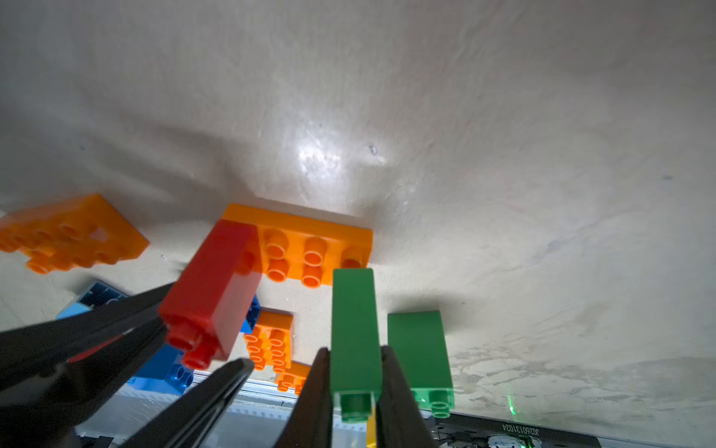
Taking depth into account, what's the distance between pixel column 204, row 298 and the green brick at pixel column 354, row 306? Give it in centimeters.
Answer:
Around 5.0 cm, point to point.
How far back from the lens is pixel column 197, row 35? Give it in centimeters.
Answer:
It's roughly 7.1 cm from the lens.
i need the depth for pixel column 92, row 395
Give it in centimeters.
Answer:
The camera is 10.0 cm from pixel column 92, row 395.
Which is closer: the green brick at pixel column 354, row 306, the orange brick at pixel column 306, row 232?
Answer:
Pretty sure it's the green brick.
Pixel column 82, row 180 is how far from the camera? Give it in centimeters.
Answer:
It's 11.0 cm away.
How far do you reckon the orange brick at pixel column 306, row 232 is from pixel column 241, row 117? Give it in centimeters.
Answer:
About 4.6 cm, straight-line.
I want to know how far pixel column 204, row 298 is from the camera. Give it in centimeters.
Answer:
Around 8.4 cm.
